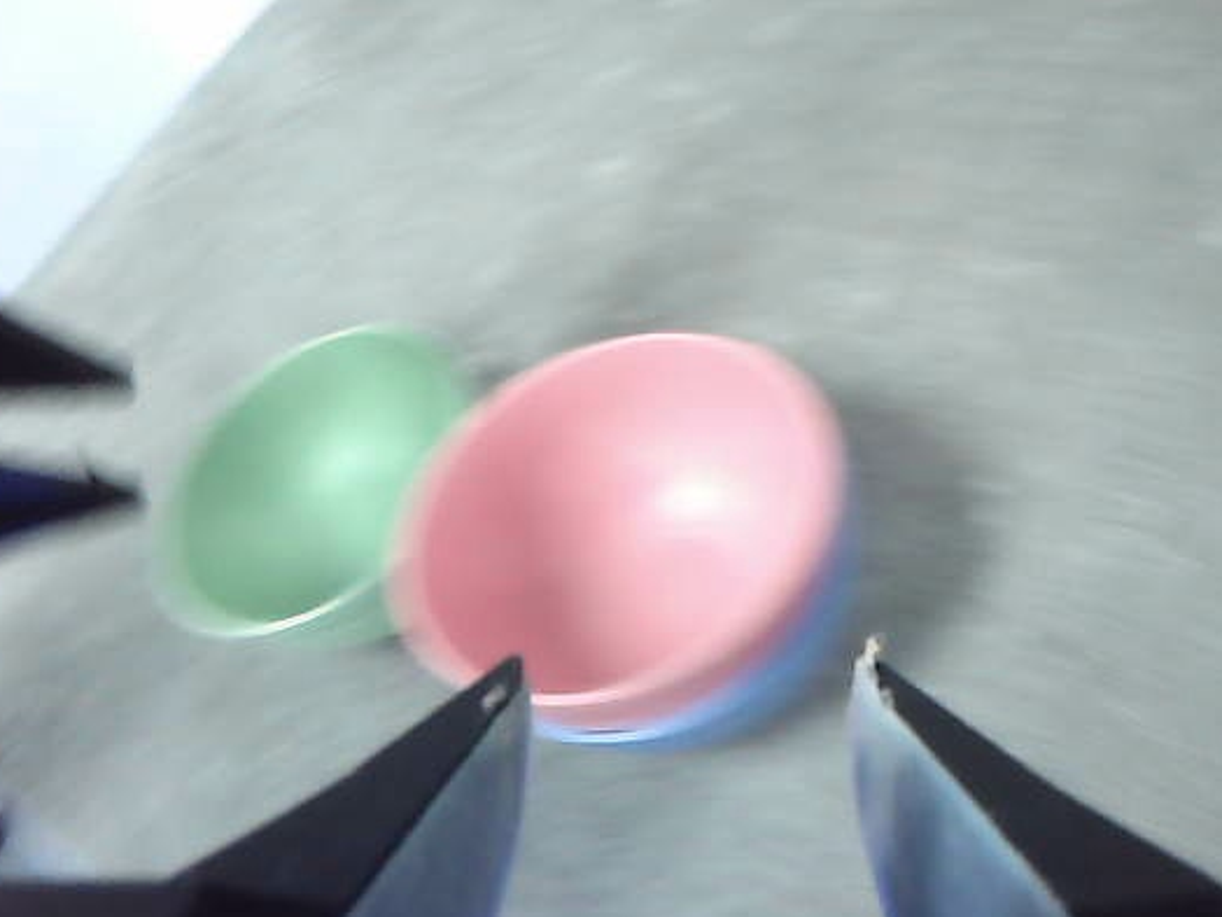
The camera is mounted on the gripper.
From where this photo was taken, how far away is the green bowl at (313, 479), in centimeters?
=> about 50.1 centimeters
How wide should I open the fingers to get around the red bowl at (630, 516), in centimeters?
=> about 14.7 centimeters
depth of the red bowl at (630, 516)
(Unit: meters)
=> about 0.414 meters
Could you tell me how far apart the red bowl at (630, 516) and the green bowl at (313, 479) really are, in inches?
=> about 7.0 inches
